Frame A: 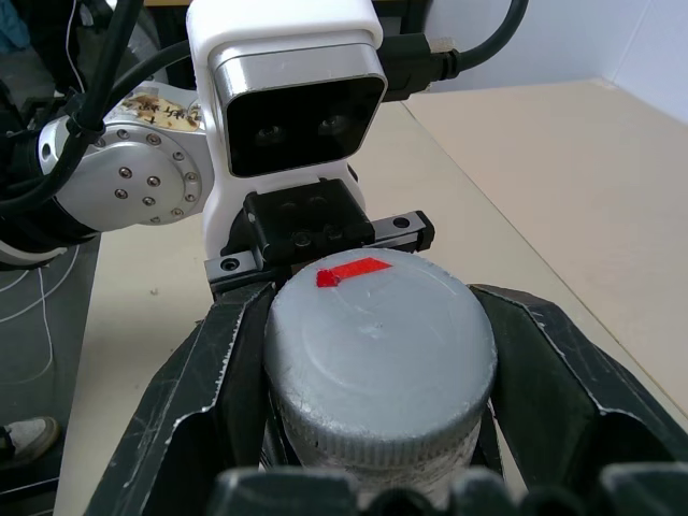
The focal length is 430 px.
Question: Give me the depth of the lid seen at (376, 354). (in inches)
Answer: about 3.2in

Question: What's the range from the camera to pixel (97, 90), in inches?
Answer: about 5.1in

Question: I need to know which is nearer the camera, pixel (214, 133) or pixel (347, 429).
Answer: pixel (347, 429)

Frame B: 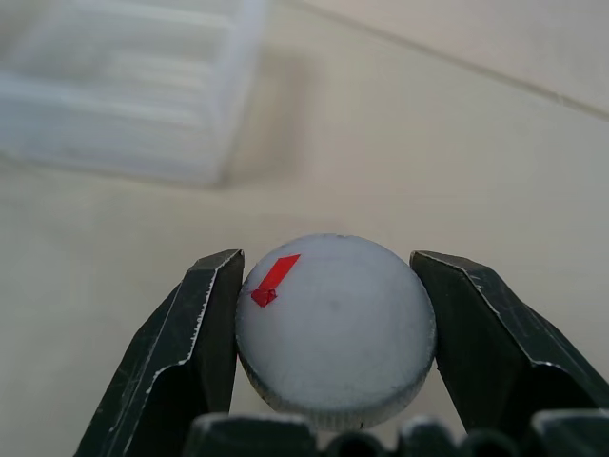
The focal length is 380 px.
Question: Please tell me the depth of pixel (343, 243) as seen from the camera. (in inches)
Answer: about 3.8in

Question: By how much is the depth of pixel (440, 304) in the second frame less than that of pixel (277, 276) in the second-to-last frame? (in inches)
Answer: 1.8in

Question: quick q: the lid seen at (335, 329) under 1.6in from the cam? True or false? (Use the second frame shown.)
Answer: false

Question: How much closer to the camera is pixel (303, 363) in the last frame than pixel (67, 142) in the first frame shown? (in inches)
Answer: 2.8in

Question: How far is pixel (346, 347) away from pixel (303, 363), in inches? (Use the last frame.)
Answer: about 0.4in

